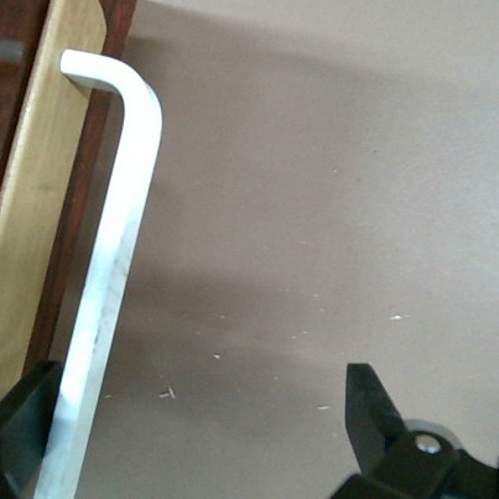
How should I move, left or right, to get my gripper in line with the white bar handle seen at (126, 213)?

left

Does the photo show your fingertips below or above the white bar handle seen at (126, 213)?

below

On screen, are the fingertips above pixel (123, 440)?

yes

